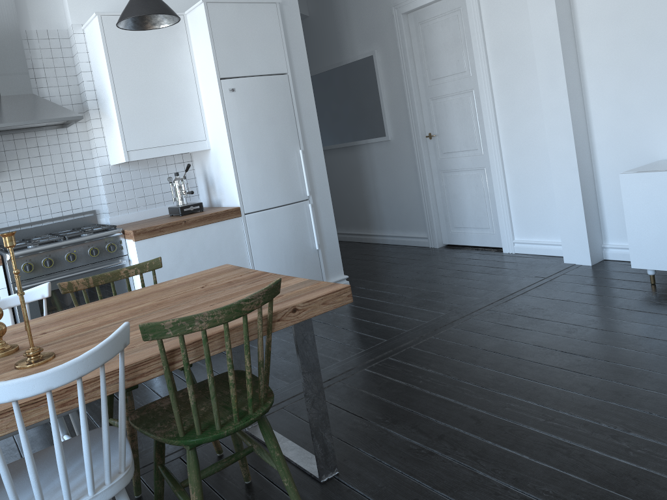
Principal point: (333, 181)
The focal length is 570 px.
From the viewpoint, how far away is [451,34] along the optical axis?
5271 mm

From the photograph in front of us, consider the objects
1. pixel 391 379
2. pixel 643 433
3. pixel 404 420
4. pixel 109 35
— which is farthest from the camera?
pixel 109 35

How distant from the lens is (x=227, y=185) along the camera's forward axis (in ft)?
14.0

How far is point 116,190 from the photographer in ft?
14.2

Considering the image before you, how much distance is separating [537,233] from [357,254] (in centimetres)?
198

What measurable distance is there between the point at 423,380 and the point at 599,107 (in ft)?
8.43

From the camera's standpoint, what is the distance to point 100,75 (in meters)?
4.12

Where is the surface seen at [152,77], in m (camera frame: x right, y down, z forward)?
(-1.31, -0.76, 4.15)

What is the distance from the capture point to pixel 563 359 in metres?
2.79

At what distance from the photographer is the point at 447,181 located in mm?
5619

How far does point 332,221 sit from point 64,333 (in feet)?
9.32

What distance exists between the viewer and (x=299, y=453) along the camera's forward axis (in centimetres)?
232

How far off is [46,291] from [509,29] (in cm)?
390

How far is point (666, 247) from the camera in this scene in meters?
3.47

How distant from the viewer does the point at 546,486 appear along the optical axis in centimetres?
188

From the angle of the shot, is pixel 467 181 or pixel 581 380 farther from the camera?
pixel 467 181

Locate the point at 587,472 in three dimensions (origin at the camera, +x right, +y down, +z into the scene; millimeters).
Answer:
(848, 973, 1918)

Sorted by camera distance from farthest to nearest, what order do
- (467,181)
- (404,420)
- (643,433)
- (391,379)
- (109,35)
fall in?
1. (467,181)
2. (109,35)
3. (391,379)
4. (404,420)
5. (643,433)

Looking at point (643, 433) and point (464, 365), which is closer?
point (643, 433)

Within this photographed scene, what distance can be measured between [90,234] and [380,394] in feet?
7.51

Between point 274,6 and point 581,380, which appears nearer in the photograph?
point 581,380

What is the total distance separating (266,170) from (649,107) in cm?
272

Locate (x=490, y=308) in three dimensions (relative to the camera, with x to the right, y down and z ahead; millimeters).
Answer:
(1014, 821, 3699)
